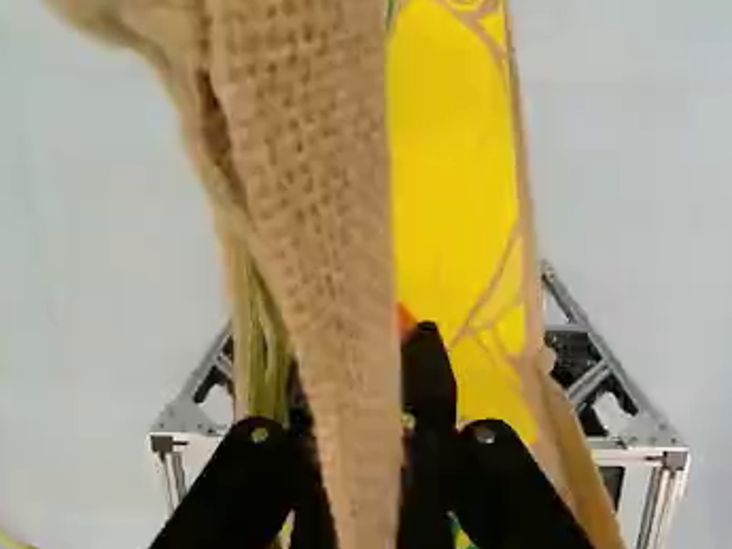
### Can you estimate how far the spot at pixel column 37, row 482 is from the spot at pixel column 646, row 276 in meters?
I'd say 1.530m.

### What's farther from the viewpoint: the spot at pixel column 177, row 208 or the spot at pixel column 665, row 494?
Looks like the spot at pixel column 177, row 208.

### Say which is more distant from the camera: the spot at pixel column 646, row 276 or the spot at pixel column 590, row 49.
The farther one is the spot at pixel column 646, row 276.

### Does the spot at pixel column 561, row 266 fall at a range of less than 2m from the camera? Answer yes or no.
yes

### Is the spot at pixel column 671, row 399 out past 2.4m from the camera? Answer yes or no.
no

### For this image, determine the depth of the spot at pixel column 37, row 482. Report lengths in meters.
1.348m, roughly.

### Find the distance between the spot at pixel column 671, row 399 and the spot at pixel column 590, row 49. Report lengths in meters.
About 0.777m apart.

